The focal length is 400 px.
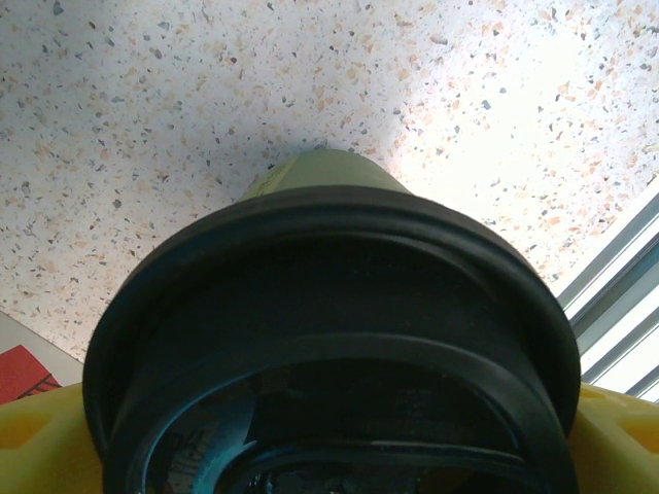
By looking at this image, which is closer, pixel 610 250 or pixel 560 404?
pixel 560 404

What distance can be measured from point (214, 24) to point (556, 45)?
0.398 ft

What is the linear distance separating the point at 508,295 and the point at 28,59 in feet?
0.57

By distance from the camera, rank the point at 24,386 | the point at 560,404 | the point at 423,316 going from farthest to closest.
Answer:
1. the point at 24,386
2. the point at 560,404
3. the point at 423,316

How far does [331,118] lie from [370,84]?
0.74 inches

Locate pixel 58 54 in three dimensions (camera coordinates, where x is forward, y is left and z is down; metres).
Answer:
(0.142, 0.097, -0.069)

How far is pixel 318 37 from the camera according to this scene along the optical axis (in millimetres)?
140

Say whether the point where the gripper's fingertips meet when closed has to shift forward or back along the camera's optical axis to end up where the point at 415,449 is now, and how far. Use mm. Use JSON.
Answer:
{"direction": "back", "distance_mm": 37}

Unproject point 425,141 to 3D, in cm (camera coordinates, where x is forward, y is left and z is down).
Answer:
(15.6, -3.8, -4.1)

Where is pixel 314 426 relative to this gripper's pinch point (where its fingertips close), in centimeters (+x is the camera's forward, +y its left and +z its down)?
(-3.5, 0.3, -0.8)

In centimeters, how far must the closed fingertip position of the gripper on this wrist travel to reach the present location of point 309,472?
3.3

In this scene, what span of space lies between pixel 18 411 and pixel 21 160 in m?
0.13

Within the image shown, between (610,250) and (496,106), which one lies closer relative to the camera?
(496,106)

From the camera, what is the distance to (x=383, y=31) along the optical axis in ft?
0.46

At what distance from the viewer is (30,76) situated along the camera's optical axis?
0.14 metres

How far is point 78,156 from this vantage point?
157 mm

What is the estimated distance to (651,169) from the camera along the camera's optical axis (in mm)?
161

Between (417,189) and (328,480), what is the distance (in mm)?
124

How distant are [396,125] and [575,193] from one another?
8.1 centimetres

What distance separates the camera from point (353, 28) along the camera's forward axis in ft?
0.46

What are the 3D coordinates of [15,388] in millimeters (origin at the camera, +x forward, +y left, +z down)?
(172, 136, 62)

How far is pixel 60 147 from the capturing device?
0.512 ft

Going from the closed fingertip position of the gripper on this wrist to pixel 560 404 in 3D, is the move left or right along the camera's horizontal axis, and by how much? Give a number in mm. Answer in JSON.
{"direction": "right", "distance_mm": 41}

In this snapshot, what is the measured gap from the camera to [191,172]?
161 mm

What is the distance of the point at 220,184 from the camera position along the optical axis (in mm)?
163

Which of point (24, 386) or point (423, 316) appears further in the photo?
point (24, 386)

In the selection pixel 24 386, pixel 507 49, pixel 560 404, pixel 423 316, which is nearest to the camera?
pixel 423 316
